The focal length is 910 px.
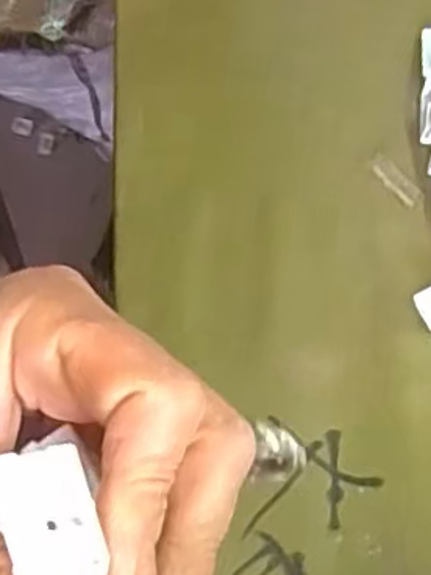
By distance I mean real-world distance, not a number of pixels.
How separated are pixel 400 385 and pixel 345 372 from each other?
0.062 feet

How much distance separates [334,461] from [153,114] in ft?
0.48

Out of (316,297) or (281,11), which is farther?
(281,11)

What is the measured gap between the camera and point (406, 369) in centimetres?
31.8

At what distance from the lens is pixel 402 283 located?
0.33m

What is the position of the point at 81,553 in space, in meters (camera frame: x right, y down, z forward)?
(-0.027, 0.053, 0.188)

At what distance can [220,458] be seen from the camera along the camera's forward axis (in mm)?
206

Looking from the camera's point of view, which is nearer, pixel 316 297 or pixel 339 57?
pixel 316 297

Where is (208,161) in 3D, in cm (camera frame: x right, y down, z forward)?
(-0.3, -4.9, 34.8)

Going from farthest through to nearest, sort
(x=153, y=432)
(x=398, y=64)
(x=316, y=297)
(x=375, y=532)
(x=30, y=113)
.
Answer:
(x=30, y=113), (x=398, y=64), (x=316, y=297), (x=375, y=532), (x=153, y=432)

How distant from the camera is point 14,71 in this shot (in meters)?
1.08

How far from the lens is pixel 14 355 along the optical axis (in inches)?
8.05

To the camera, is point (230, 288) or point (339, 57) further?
point (339, 57)

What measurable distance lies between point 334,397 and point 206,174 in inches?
3.83

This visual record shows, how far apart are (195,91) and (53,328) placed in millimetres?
181

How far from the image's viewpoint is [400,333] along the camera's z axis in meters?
0.32

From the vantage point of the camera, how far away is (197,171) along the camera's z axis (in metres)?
0.35

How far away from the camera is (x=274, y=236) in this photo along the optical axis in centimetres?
33.7

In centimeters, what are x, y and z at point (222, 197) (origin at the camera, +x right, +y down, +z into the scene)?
(0.3, -3.4, 34.2)

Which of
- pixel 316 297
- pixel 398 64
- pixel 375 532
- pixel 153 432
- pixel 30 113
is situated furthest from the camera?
pixel 30 113

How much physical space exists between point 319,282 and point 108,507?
0.16m

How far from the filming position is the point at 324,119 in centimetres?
35.5

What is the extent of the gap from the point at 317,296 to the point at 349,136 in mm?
69
